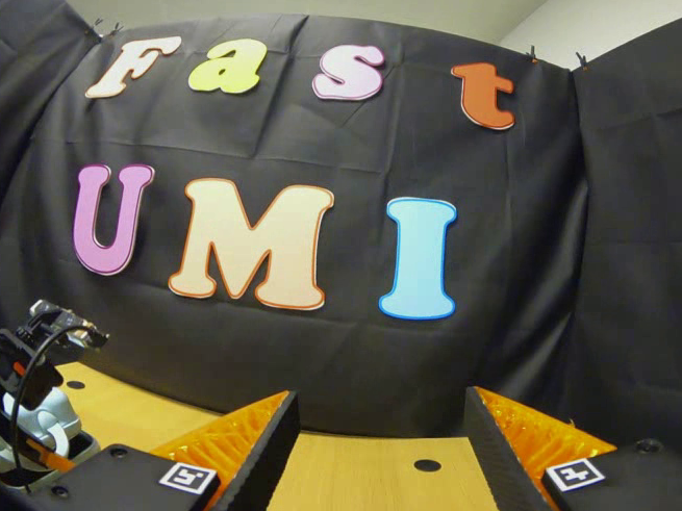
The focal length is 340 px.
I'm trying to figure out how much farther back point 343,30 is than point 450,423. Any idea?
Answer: Something like 6.1 in.
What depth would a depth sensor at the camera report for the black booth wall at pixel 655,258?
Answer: 20.8 in or so.
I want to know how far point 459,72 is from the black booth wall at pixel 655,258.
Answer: Approximately 32.2 in.
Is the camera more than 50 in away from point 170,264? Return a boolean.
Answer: false
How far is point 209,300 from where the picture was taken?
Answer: Looks like 27.8 in.
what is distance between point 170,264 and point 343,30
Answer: Somewhere around 36.7 in.
